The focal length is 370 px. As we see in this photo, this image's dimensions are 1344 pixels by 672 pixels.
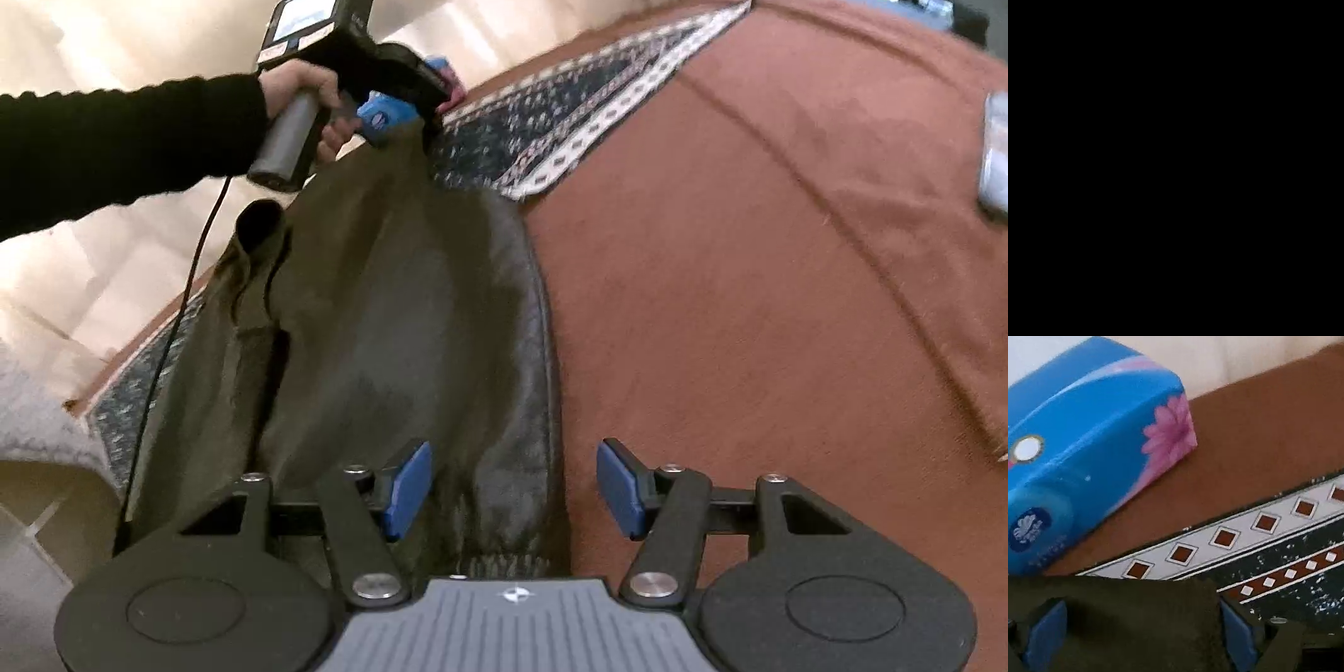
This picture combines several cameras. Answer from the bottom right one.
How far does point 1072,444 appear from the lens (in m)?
0.169

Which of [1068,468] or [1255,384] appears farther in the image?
[1255,384]

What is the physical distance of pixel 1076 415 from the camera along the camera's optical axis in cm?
17.7

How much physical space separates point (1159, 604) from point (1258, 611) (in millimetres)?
48

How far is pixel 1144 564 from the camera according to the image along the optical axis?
0.190 metres

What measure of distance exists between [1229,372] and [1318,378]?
66mm

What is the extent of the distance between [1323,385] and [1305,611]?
0.163 metres

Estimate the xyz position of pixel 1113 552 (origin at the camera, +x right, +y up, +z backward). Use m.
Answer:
(-0.034, -0.026, -0.198)

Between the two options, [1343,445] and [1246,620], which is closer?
[1246,620]

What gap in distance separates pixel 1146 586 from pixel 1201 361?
0.167m

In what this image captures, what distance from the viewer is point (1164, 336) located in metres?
0.227

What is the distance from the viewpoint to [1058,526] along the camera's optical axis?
187mm

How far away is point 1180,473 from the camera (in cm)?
21.9

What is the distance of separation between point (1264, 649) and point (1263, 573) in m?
0.090

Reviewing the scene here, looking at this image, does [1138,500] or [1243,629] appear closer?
[1243,629]

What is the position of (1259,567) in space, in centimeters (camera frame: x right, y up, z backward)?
(4.2, -3.2, -17.9)

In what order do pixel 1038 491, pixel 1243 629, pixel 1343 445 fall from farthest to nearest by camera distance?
1. pixel 1343 445
2. pixel 1038 491
3. pixel 1243 629

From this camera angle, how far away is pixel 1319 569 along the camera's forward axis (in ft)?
0.568

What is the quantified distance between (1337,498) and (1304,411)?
6.9cm

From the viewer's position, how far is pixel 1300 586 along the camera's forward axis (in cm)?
17.0

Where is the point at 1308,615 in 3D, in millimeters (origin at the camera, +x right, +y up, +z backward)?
(64, -52, -162)

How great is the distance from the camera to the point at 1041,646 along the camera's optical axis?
100mm

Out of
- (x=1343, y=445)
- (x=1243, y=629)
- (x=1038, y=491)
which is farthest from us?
(x=1343, y=445)
